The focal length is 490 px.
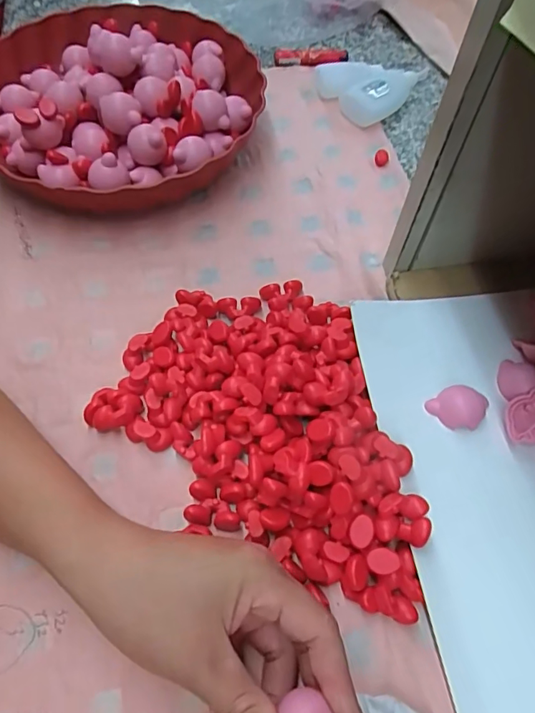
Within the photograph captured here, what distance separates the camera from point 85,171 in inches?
14.09

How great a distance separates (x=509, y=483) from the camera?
287 millimetres

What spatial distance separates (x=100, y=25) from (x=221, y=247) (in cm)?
23.5

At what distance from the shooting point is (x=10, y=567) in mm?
270

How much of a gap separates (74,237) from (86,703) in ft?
1.00

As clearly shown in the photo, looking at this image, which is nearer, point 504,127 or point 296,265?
point 504,127

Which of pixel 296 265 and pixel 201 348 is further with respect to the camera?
pixel 296 265

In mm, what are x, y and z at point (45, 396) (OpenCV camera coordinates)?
(-145, 26, 321)

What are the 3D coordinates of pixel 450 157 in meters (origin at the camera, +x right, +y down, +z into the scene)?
(0.102, -0.111, 0.272)

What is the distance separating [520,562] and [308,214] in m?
0.28

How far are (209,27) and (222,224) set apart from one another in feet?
0.66

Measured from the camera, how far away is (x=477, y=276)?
372mm

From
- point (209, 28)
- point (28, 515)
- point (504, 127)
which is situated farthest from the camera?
point (209, 28)

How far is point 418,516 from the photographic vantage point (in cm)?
26.0

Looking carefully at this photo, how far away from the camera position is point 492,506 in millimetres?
283

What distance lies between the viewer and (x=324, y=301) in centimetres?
35.4

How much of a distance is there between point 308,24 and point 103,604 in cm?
56.2

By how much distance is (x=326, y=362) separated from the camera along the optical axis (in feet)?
1.03

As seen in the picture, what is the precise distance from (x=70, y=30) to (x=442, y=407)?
1.510ft

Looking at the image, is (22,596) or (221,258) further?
(221,258)

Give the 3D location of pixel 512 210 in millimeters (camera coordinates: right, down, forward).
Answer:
(161, -96, 321)

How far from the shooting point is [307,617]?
0.22 metres

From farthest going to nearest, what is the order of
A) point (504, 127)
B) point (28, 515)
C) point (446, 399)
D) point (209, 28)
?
point (209, 28) → point (446, 399) → point (504, 127) → point (28, 515)
